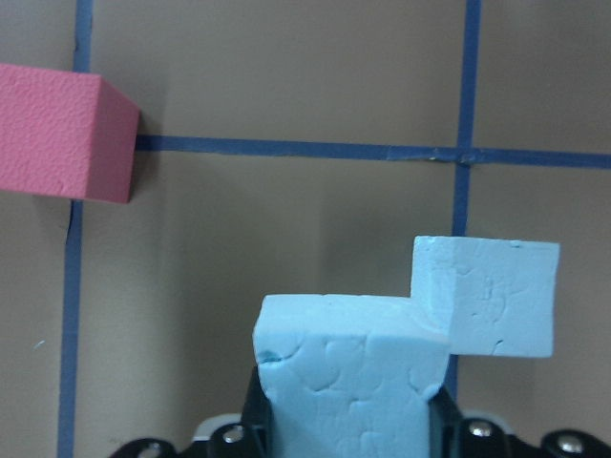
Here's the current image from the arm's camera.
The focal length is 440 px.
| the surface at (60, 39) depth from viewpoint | 10.7 in |
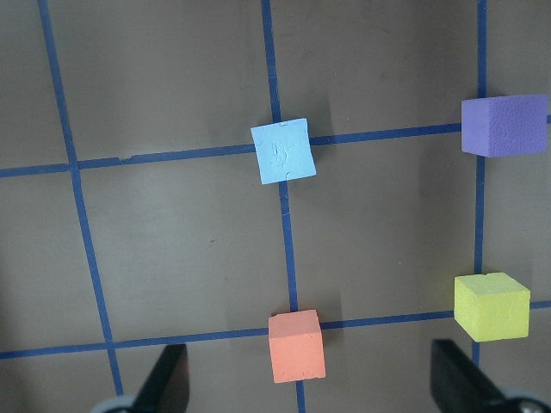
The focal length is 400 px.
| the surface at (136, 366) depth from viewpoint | 21.0 in |
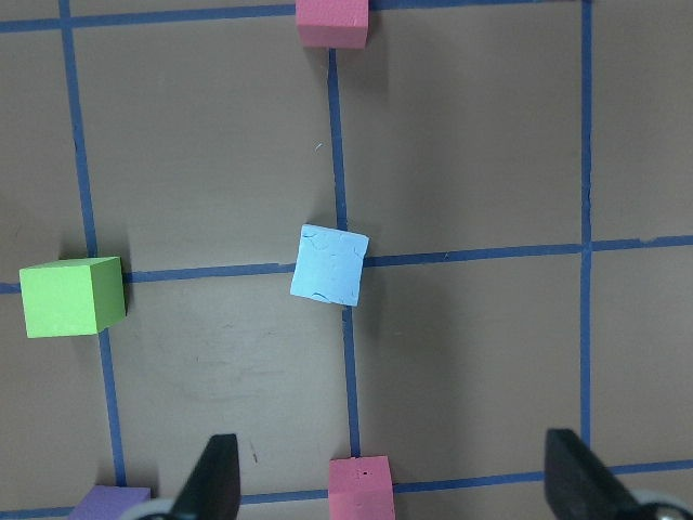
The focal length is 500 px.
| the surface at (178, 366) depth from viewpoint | 19.7 in |
